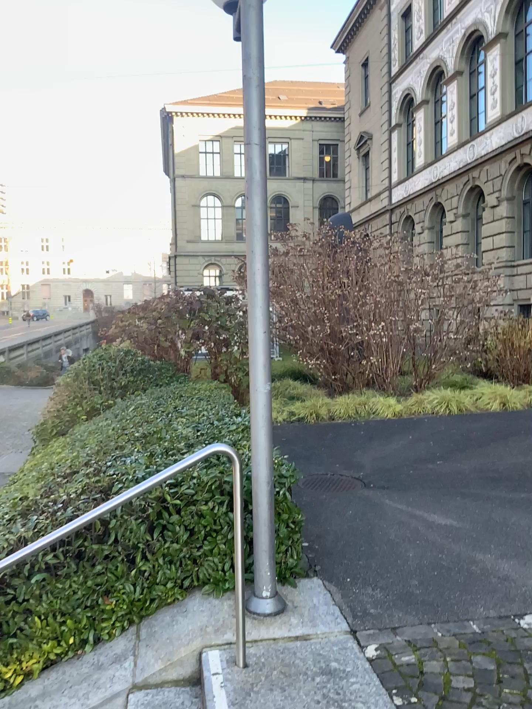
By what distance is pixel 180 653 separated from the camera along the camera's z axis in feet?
9.06

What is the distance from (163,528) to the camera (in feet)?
11.4

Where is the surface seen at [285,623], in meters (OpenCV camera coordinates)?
(0.10, 1.35, 2.90)

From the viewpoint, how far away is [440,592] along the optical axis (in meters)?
3.16

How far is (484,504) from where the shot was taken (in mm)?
4668

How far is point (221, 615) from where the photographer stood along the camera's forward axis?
2982mm

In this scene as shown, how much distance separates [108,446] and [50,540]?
7.33ft

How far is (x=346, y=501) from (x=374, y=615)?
1952 millimetres

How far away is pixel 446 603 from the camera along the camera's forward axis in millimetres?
3041

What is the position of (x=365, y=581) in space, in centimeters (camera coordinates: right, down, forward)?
(57, 132, 335)

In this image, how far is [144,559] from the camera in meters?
3.46

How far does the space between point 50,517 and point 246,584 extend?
132cm

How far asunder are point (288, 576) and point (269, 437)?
0.88 metres

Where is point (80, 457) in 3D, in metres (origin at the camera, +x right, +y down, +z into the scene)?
(-1.44, 0.86, 4.64)

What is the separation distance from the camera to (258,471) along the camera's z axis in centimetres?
302

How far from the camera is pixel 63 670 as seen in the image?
308 centimetres
